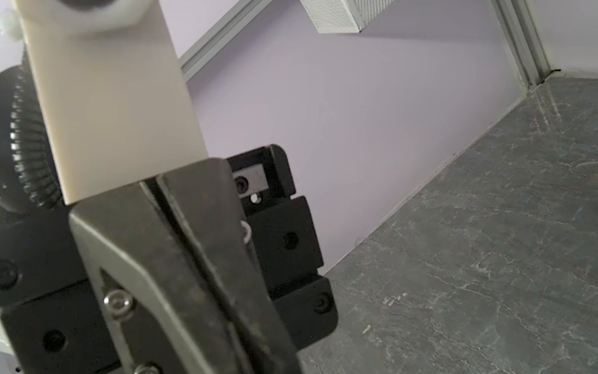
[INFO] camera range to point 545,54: 74.8 cm.
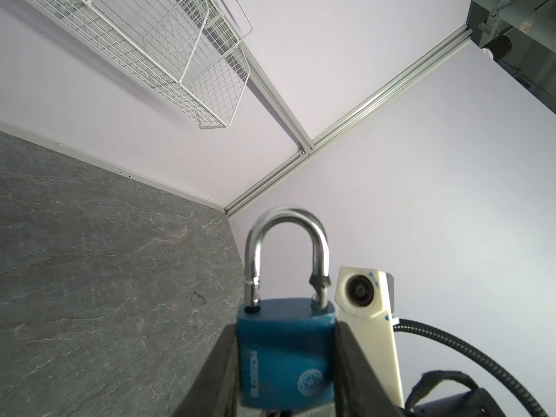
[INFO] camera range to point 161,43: 41.7 cm.
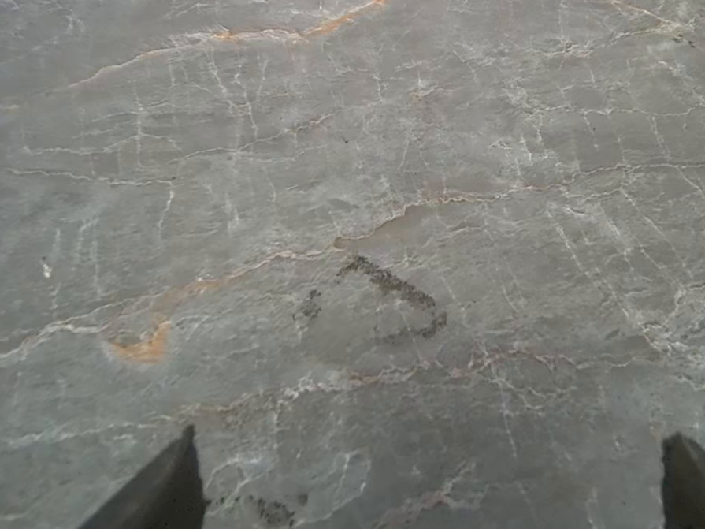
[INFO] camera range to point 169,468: 10.4 cm.
